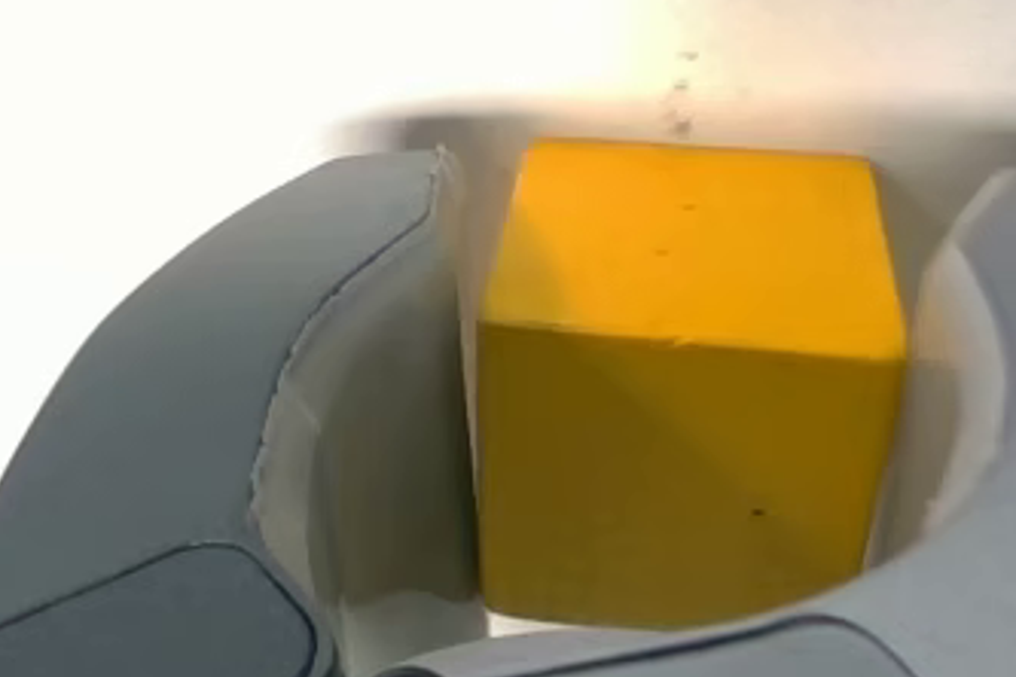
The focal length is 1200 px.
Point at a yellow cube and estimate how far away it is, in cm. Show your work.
Pixel: (688, 379)
Opposite edges: (477, 374), (898, 400)
Size in the image = sqrt((898 - 477)^2 + (400 - 374)^2) = 422 px
Physical size: about 3.9 cm
Depth = focal length * physical size / size in the image = 1200 * 3.9 / 422 = 11.1 cm
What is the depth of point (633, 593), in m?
0.12
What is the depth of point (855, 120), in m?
0.14
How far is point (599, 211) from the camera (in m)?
0.13
